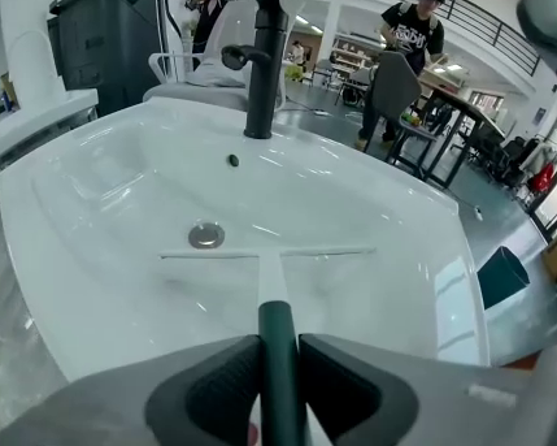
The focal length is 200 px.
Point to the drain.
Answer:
[207,236]

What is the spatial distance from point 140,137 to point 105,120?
0.377 feet

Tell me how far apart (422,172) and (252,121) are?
189.8cm

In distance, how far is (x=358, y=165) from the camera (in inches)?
11.01

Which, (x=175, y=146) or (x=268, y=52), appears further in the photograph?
(x=175, y=146)

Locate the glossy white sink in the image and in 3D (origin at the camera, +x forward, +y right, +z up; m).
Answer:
(98, 177), at (0.270, -0.319, 0.086)

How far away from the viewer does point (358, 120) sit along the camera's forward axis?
2617 mm

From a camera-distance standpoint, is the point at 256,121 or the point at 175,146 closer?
the point at 256,121

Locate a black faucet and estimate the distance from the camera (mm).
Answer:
(262, 60), 204 mm

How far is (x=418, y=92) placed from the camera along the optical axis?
869mm

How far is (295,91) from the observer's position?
3461 mm

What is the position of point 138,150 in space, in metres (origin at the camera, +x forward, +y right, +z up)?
(0.321, -0.270, 0.146)

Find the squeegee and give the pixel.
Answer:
[272, 276]

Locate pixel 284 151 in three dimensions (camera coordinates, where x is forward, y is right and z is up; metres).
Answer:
(0.280, 0.010, 0.105)

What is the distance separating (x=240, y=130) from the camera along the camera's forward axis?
30.2 centimetres

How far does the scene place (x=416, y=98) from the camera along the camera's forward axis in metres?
0.90

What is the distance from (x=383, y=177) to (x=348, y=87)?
12.902 ft

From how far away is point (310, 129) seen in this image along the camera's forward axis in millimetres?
1913

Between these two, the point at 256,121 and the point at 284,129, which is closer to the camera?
the point at 256,121

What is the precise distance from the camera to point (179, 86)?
65.3cm

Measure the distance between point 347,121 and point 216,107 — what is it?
2.57m
